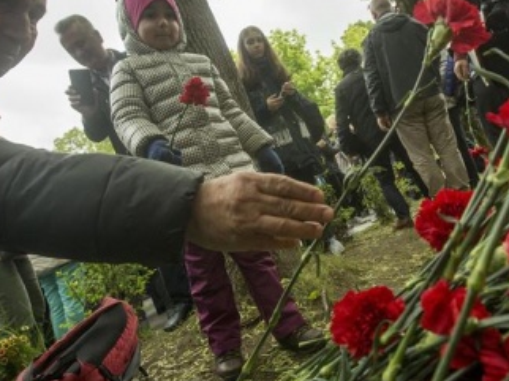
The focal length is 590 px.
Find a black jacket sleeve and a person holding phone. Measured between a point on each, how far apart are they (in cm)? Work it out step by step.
Black jacket sleeve: at (373, 78), depth ≈ 301.0 cm
Person holding phone: at (103, 128), depth ≈ 286.8 cm
Offset across the image ≈ 135.2 cm
Depth offset = 301.0 - 286.8 = 14.2 cm
Total distance = √(offset across the image² + depth offset²) = √(135.2² + 14.2²) = 135.9 cm
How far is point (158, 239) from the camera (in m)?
0.797
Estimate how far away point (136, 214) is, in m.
0.796
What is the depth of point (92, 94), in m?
2.802
